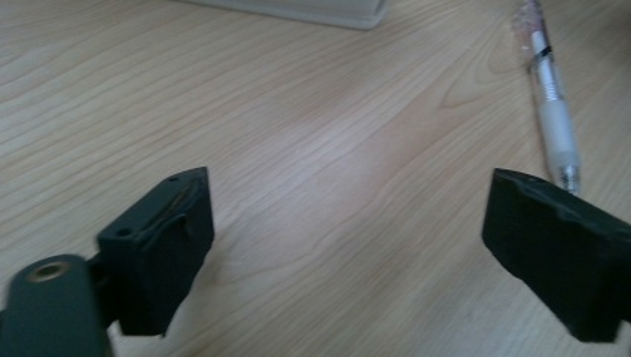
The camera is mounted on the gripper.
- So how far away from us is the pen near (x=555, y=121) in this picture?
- 15.1 centimeters
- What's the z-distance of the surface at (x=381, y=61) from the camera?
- 16.7 centimeters
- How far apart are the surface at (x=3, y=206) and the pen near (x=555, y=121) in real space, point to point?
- 22.4 centimeters
